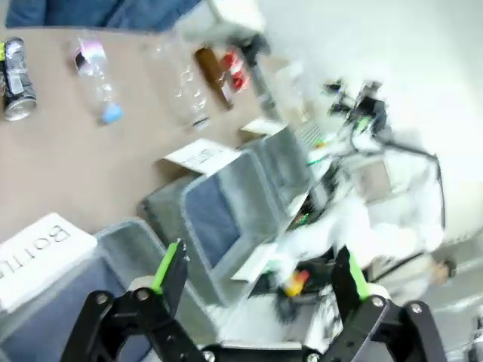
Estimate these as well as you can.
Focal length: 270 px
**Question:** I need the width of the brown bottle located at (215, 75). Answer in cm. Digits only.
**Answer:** 6.1

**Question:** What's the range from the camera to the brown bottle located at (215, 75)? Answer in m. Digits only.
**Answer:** 0.719

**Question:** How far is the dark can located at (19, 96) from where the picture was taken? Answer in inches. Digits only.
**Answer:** 10.0

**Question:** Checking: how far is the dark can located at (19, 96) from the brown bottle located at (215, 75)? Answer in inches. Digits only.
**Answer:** 21.5

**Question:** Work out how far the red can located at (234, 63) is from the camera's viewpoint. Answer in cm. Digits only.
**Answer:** 82.6

